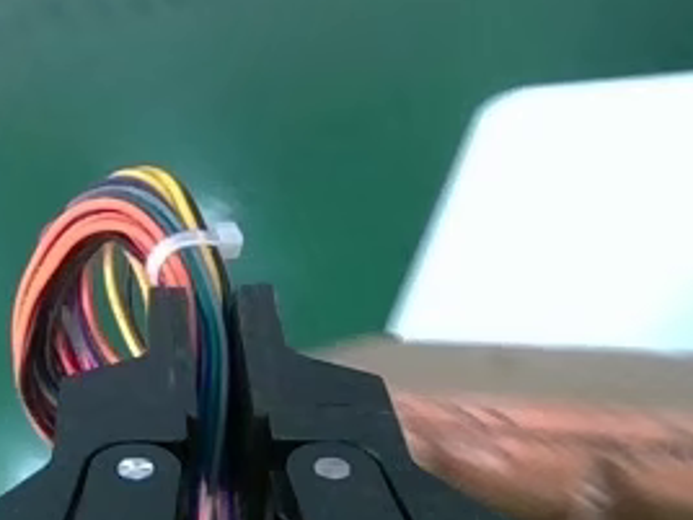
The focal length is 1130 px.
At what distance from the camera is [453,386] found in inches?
20.21

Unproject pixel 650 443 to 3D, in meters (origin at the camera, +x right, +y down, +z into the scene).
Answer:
(0.117, 0.073, 0.466)

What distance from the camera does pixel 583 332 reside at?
0.922 m

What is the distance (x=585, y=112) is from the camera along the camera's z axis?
1162mm

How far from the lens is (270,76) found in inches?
115.95

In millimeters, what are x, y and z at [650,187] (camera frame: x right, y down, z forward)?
(257, -61, 1041)

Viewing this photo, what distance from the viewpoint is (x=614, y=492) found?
0.481 metres

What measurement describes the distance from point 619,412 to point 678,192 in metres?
0.588

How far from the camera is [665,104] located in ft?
3.715

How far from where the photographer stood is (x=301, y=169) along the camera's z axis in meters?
2.598

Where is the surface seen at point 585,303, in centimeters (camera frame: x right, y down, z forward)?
(18.6, 3.7, 94.8)

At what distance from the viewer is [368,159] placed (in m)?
2.578

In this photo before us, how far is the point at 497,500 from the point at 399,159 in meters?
2.070

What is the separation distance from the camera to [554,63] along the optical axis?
8.877 feet
